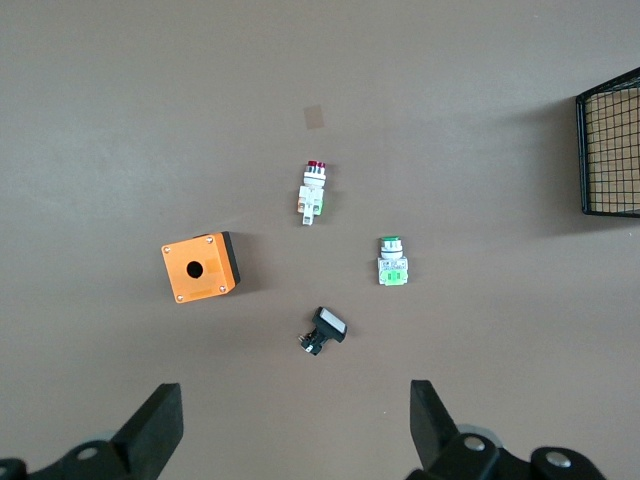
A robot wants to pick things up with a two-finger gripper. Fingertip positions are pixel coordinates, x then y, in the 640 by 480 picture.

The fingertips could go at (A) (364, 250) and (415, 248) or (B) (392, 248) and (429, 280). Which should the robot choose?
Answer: A

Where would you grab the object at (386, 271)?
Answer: [[369, 260], [411, 258]]

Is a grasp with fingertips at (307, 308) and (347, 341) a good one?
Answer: Yes

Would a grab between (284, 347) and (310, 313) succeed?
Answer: No

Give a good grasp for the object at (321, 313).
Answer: [[320, 334], [339, 310]]

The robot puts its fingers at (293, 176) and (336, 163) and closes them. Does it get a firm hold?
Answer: Yes

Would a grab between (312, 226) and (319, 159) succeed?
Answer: Yes

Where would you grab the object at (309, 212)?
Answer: [[293, 191], [330, 194]]

